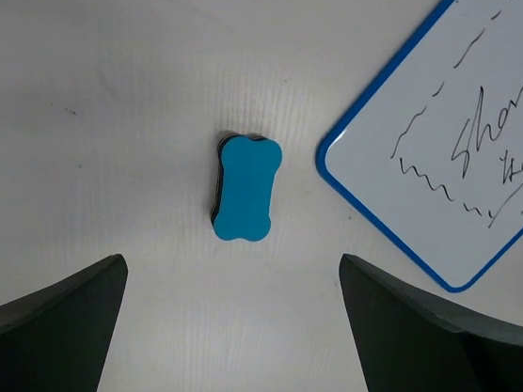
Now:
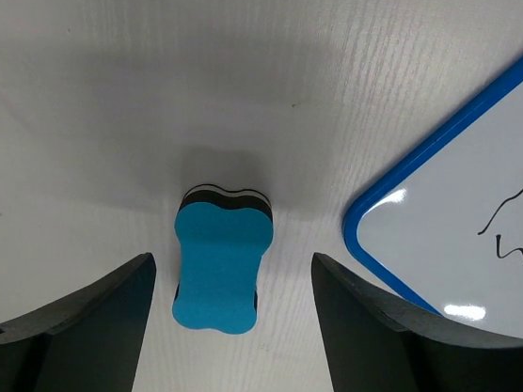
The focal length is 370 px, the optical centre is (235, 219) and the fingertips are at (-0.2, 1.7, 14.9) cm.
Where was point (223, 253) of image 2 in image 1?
[251, 173]
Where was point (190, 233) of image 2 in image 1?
[230, 159]
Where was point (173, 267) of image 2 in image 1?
[206, 202]
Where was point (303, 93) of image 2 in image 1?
[289, 72]
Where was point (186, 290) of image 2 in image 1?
[224, 207]
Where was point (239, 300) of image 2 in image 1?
[260, 211]
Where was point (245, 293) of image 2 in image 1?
[264, 205]
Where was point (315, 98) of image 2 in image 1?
[297, 75]
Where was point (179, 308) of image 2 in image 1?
[218, 223]
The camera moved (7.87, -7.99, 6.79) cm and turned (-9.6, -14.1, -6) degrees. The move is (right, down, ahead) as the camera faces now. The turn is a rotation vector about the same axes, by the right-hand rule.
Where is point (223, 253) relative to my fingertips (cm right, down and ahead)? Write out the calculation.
Match in image 1: (251, 173)
Lens distortion: small
Without the rotation = (251, 173) rotated by (9.6, 14.1, 6) degrees = (356, 111)
Shift in y = 111 - 253 = -142 px
Pixels from centre = 111 - 219 = -108 px
Depth = (focal length * move down - pixels from centre * move ahead) / shift = (370 * (-7.99) - (-108) * 6.79) / (-142) = (-2956.3 - (-733.32)) / (-142) = -2222.98 / (-142) = 15.7 cm
Right of the camera = (x - centre x) * depth / focal length = (223 - 235) * 15.7 / 370 = -0.5 cm
Down from the camera = (y - centre y) * depth / focal length = (253 - 219) * 15.7 / 370 = 1.4 cm
Offset = (right, down, depth) - fingertips = (-0.5, 1.4, 15.7) - (-0.2, 1.7, 14.9) = (-0.3, -0.3, 0.8) cm
Between the fingers? maybe
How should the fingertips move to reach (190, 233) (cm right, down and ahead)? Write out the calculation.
Match in image 1: (230, 159)
Lens distortion: small
Without the rotation = (230, 159) rotated by (9.6, 14.1, 6) degrees = (335, 95)
Shift in x = 335 - 190 = 145 px
Pixels from centre = 335 - 235 = 100 px
Depth = (focal length * move right - pixels from centre * move ahead) / shift = (370 * 7.87 - 100 * 6.79) / 145 = (2911.9 - 679) / 145 = 2232.9 / 145 = 15.4 cm
Right of the camera = (x - centre x) * depth / focal length = (190 - 235) * 15.4 / 370 = -1.9 cm
Down from the camera = (y - centre y) * depth / focal length = (233 - 219) * 15.4 / 370 = 0.6 cm
Offset = (right, down, depth) - fingertips = (-1.9, 0.6, 15.4) - (-0.2, 1.7, 14.9) = (-1.7, -1.1, 0.5) cm
Between the fingers? maybe
